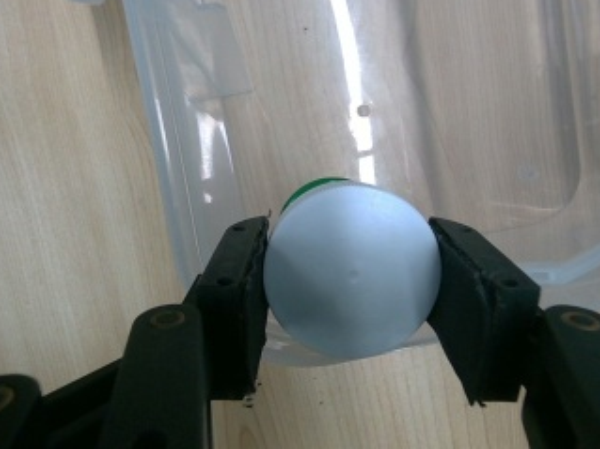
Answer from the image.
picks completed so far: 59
How wide is the white cylindrical bottle near (350, 269), so I know how far to open the claw (meters)? Round it. Number only.
Answer: 0.04
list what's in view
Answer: round-topped container, clear plastic bin, gripper fingers, wooden surface
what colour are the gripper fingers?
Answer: black
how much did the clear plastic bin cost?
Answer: can't tell from the photo
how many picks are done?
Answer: 59 picks have been completed so far.
